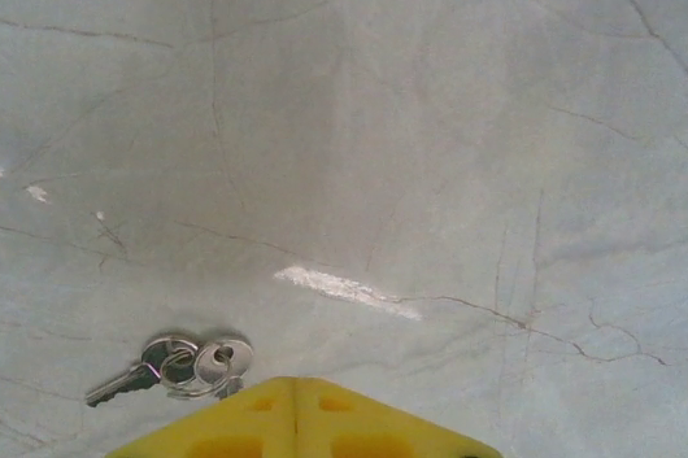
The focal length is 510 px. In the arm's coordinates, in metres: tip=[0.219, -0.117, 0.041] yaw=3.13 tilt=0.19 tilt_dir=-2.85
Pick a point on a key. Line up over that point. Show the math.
Key: at (142, 374)
Spot straight below the gripper: (274, 322)
Offset right in the picture ≈ -0.031 m
Offset up in the picture ≈ -0.011 m
Picture right, in the arm's axes = (cos(yaw), sin(yaw)) = (cos(3.13), sin(3.13)) = (-1.000, 0.012)
Picture up, in the arm's axes = (-sin(yaw), cos(yaw)) = (-0.012, -1.000)
Move = offset right · picture right + offset up · picture up = -0.031 · (-1.000, 0.012) + (-0.011) · (-0.012, -1.000) = (0.031, 0.011) m
Target = tip + move = (0.219, -0.117) + (0.031, 0.011) = (0.250, -0.106) m
Distance to move = √(0.031² + 0.011²) = 0.033 m
Lined up to begin with (within 0.02 m)? 0.033 ≥ 0.02, so no
